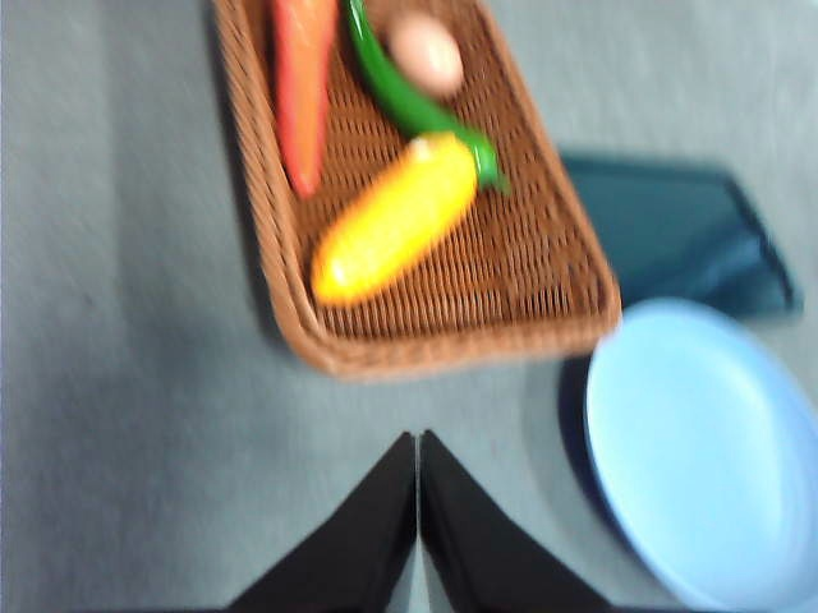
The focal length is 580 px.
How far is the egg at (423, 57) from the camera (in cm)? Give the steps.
Physical size ≈ 4.4 cm
Opposite edges: (404, 72), (452, 36)
Size in pixels = sqrt((452 - 404)^2 + (72 - 36)^2) = 60 px
Distance = focal length * physical size / size in pixels = 580 * 4.4 / 60 = 42.5 cm
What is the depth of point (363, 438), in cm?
30.6
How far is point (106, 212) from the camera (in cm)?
30.8
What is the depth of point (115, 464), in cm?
25.8
